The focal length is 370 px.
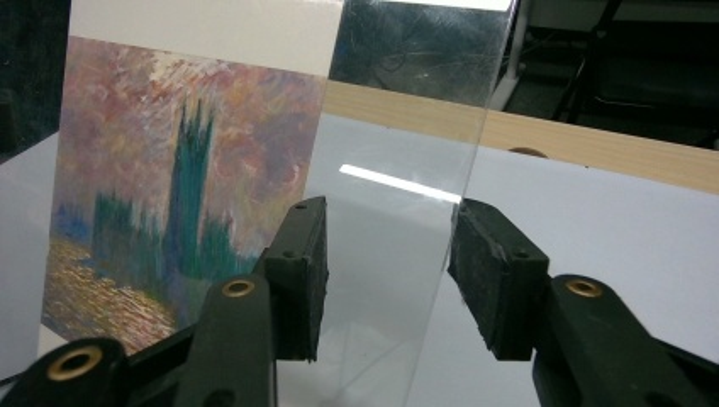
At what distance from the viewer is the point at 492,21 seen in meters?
0.09

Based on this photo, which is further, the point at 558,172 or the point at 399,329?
the point at 558,172

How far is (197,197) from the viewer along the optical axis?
13.3cm

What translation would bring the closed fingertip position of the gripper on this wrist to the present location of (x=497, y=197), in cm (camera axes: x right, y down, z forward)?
(11.5, -1.4, 21.3)

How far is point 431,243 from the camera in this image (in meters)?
0.10

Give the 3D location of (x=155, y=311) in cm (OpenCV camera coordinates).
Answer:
(-8.4, 4.5, 15.2)

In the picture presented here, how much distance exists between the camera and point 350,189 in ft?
0.33

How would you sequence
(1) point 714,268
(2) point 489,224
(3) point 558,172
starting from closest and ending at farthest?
(2) point 489,224 → (1) point 714,268 → (3) point 558,172

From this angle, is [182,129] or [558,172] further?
[558,172]

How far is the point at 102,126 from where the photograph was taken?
15.4 centimetres

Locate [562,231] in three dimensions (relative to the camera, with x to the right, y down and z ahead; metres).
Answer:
(0.164, 0.022, 0.294)

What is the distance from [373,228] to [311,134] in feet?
0.11

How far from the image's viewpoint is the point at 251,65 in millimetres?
114

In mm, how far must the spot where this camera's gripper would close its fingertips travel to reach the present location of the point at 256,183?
45

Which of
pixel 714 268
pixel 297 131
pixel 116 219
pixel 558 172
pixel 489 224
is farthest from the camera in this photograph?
pixel 558 172

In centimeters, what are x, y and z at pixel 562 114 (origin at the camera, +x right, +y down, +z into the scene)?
(66.2, -29.1, 118.6)

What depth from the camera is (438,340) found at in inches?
9.78

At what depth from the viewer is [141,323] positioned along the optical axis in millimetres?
156

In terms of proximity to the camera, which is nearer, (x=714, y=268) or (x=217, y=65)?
(x=217, y=65)

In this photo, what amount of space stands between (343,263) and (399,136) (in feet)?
0.12

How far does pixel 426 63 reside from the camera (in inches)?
3.63

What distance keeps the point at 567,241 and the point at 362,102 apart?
10.09 inches

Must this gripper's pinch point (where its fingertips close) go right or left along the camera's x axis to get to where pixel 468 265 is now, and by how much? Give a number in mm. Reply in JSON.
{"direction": "right", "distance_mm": 18}

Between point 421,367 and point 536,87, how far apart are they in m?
1.62

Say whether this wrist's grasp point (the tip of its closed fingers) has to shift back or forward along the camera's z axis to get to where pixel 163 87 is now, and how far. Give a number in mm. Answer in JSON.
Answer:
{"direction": "forward", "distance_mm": 22}

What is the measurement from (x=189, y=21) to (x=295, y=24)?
0.05m

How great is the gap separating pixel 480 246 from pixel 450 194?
1.7 centimetres
